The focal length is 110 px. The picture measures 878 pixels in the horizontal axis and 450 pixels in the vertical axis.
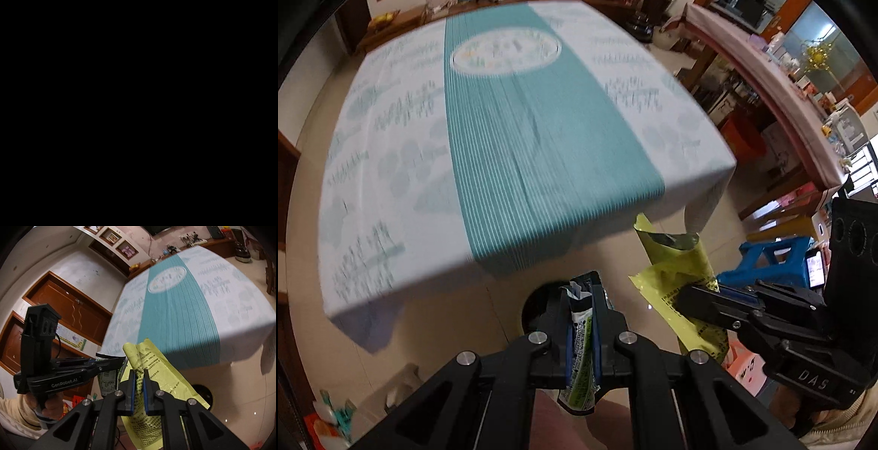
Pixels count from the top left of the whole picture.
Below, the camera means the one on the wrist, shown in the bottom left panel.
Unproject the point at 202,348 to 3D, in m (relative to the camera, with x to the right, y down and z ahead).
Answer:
(0.137, 0.008, 0.197)

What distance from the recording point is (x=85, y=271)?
201.4cm

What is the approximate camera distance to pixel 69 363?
0.466 ft

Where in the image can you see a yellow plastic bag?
(155, 377)

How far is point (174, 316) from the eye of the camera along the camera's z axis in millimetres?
271

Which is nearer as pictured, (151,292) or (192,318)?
(192,318)

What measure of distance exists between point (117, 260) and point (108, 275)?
2.482 ft

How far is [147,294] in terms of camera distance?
0.43 m

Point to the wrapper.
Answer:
(109,379)

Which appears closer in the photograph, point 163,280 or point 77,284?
point 163,280

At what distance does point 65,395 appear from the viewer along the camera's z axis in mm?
1409

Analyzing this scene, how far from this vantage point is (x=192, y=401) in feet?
0.21

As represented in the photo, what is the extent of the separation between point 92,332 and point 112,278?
1898 millimetres

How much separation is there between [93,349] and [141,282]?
1.73 metres

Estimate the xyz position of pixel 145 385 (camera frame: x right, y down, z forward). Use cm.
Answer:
(0.6, 3.7, 9.0)

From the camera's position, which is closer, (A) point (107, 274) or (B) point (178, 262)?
(B) point (178, 262)

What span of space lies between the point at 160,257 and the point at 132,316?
1.92 meters

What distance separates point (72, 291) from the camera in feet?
5.87

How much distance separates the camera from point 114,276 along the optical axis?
9.242 ft
